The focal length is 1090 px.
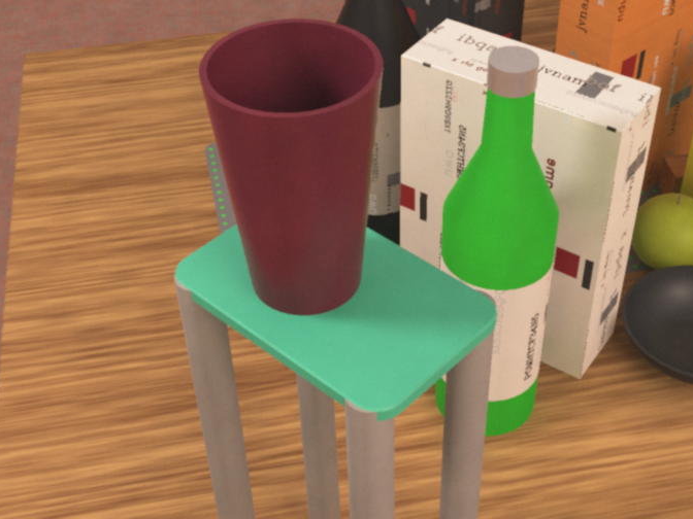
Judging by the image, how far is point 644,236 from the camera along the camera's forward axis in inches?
35.48

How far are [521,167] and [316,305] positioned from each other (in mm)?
231

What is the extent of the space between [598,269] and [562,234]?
36 mm

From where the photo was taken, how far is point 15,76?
109.58 inches

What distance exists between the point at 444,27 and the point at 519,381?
26.1 centimetres

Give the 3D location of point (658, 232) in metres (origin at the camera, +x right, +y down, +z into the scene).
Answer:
(0.258, -0.023, 0.891)

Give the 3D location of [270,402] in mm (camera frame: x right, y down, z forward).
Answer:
(-58, 110, 837)

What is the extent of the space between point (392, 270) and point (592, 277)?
0.30 metres

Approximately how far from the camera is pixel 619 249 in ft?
2.60

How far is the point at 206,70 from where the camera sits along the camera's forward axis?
43.0 centimetres

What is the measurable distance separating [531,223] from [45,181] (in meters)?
0.55

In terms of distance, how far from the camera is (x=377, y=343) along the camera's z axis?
47.5 centimetres

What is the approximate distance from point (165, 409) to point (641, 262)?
0.42m

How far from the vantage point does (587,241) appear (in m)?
0.75

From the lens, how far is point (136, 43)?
123.7 cm

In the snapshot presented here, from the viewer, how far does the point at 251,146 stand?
1.375ft

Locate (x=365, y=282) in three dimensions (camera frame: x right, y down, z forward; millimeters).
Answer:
(9, 11, 504)

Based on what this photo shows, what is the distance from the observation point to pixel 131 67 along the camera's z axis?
1.20 metres
